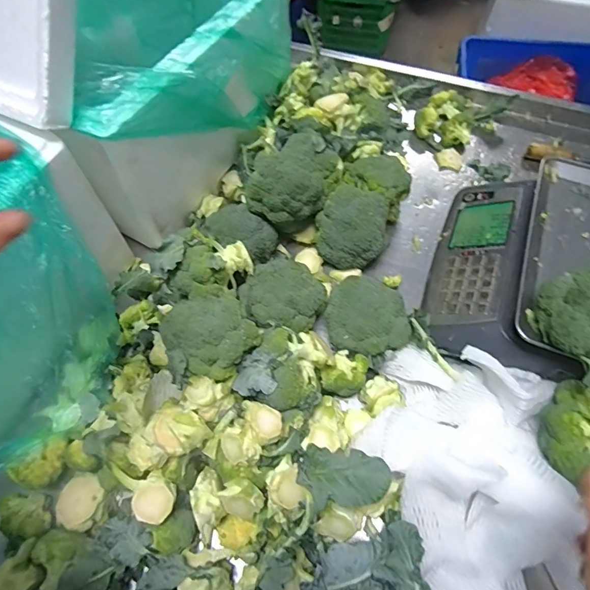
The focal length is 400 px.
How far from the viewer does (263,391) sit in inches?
19.47

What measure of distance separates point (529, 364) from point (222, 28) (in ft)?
2.032

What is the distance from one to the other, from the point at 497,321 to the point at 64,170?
0.586 metres

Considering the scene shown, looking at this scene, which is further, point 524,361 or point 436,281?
point 436,281

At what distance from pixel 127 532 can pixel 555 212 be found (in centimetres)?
72.5

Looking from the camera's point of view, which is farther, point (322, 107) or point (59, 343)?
point (322, 107)

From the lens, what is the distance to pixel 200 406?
472mm

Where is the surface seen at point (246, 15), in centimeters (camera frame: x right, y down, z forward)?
(-6.9, -39.5, 57.9)

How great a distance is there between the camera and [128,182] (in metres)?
0.543

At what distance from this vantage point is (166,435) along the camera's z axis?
46.1cm

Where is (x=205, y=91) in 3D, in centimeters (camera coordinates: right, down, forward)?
(-12.1, -27.4, 54.9)

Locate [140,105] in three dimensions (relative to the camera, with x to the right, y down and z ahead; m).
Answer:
(-0.185, -0.227, 0.486)

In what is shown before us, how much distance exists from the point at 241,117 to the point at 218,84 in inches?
4.61

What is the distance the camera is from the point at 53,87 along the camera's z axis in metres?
0.432

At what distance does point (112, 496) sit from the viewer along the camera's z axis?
498 millimetres

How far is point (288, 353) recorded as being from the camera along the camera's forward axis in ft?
1.634

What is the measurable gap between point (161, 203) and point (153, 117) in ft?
0.464

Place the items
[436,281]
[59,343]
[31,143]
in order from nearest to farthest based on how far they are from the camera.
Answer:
1. [31,143]
2. [59,343]
3. [436,281]

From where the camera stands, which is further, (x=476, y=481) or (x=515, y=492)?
(x=515, y=492)

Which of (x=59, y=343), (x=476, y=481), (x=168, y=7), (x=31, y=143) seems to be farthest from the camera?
(x=168, y=7)

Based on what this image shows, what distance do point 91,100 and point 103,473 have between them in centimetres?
44.2

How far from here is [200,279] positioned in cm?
54.6

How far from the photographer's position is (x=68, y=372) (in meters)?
0.551
